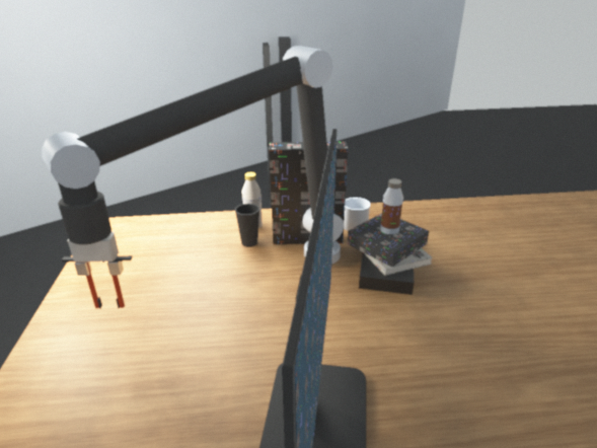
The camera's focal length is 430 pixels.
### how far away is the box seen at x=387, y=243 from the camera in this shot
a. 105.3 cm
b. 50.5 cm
a

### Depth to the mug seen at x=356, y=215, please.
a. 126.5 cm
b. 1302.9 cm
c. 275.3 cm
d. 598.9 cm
a

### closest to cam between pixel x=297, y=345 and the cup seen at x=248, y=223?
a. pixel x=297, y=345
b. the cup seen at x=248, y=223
a

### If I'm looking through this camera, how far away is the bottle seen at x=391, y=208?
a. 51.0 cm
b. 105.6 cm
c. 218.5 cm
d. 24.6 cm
b

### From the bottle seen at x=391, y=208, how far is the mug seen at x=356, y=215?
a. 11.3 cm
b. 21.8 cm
b

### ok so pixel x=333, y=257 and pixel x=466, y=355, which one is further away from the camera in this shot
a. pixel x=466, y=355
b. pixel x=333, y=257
b

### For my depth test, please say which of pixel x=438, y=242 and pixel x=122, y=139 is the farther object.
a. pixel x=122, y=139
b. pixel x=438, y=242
b

